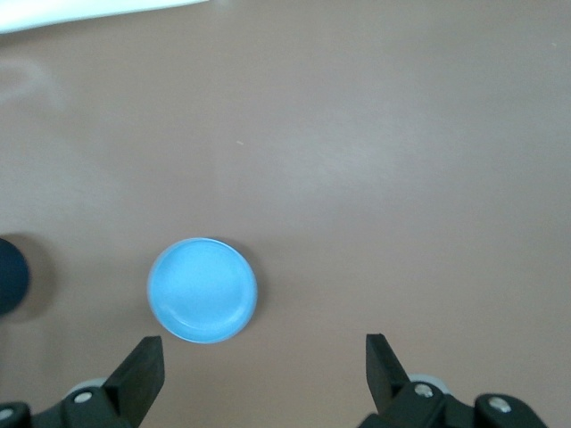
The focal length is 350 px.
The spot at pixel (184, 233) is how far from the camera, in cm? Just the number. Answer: 65.4
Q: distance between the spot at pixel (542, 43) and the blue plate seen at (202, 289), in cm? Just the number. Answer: 76.7
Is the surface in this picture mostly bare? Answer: Yes, most of the surface is empty.
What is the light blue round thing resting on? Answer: A plain greyish-beige surface
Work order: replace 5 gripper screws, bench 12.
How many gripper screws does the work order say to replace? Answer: The work order says to replace 5 gripper screws.
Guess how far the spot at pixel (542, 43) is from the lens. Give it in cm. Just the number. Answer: 61.6
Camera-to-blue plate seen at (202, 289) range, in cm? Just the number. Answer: 65.6
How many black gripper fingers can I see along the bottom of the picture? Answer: Two
